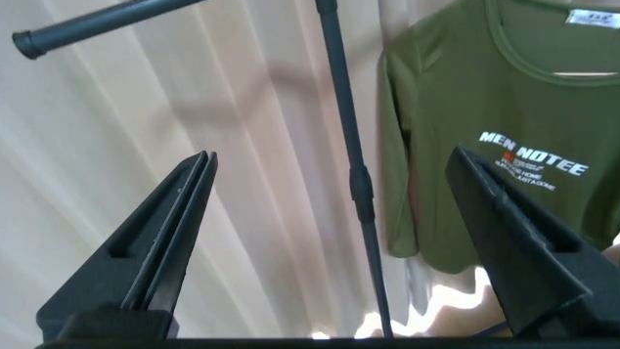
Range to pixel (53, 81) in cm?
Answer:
It's roughly 48.5 centimetres from the lens.
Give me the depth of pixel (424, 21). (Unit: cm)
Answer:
Depth: 45.7 centimetres.
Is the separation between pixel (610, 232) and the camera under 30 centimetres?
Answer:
No
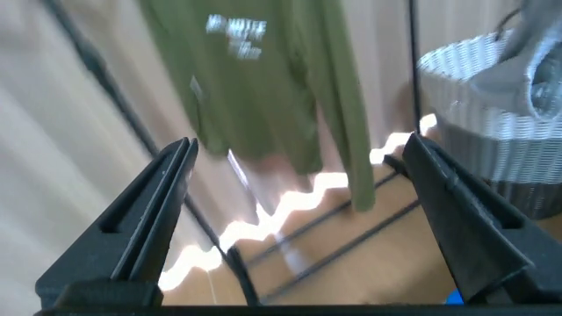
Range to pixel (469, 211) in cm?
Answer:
It's roughly 10.8 centimetres from the lens.
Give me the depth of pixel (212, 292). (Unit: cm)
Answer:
Depth: 103.8 centimetres.
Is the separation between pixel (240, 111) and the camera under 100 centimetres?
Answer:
Yes
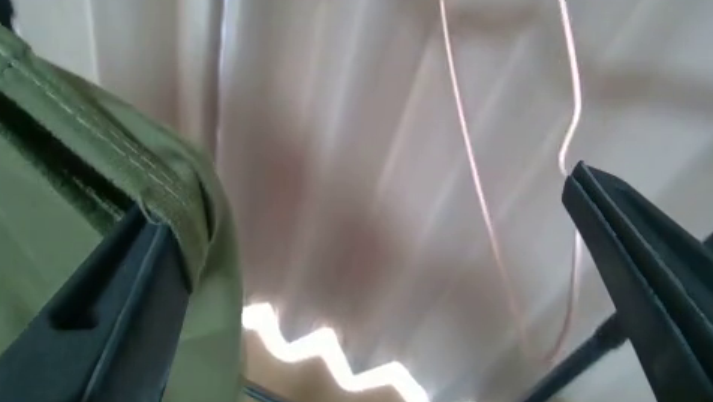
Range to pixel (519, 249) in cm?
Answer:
It's roughly 72.0 centimetres from the lens.
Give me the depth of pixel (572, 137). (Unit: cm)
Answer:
Depth: 58.0 centimetres.
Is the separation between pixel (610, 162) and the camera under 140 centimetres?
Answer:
Yes
